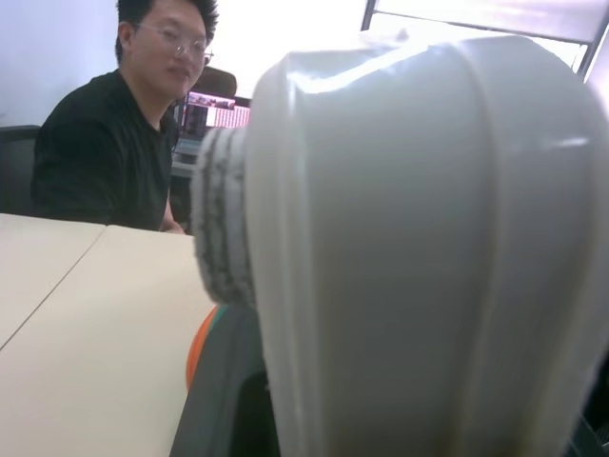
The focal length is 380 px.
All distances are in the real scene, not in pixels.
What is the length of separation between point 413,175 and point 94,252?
20.98 inches

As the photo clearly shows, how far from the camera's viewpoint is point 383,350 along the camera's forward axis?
0.05 meters

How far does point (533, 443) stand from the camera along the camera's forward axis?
0.06m

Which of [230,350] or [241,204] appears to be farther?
[230,350]

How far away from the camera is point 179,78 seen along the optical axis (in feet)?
2.65

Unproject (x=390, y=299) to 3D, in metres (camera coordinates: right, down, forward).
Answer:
(0.011, 0.009, 0.050)

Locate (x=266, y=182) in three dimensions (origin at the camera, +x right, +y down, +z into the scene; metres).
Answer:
(-0.005, -0.006, 0.050)

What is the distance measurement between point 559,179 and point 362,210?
0.03 metres

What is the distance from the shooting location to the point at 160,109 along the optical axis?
0.84m

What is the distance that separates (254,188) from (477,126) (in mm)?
31

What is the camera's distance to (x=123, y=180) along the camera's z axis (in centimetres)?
75.8

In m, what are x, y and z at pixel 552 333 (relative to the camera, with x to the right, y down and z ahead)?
(0.035, 0.015, 0.053)

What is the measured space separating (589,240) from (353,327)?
0.03 m

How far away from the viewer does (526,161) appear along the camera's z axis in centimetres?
4.8

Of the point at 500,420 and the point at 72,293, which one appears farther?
the point at 72,293

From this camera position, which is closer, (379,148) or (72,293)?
(379,148)

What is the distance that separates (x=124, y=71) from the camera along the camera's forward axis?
2.609ft

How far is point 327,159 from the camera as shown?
4.8cm

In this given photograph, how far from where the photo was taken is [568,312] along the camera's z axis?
0.05 meters

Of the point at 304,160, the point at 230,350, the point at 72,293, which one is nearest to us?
the point at 304,160

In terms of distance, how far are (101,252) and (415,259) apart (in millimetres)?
533

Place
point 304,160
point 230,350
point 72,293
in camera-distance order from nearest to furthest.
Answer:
point 304,160
point 230,350
point 72,293

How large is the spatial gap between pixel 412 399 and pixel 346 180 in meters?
0.04
